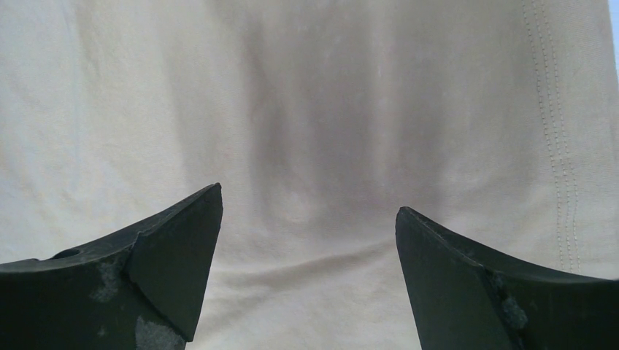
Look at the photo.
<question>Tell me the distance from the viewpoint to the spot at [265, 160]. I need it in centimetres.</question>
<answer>That's 18.6 cm.</answer>
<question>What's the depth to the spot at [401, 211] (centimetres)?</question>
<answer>Somewhere near 14.1 cm.</answer>
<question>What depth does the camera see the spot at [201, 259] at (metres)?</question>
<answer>Looks like 0.126 m.</answer>
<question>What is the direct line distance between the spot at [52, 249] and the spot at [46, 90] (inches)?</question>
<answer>5.0 in or so.</answer>
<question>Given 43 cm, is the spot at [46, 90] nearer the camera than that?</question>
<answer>Yes</answer>
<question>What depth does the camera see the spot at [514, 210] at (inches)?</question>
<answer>6.2 in, roughly.</answer>
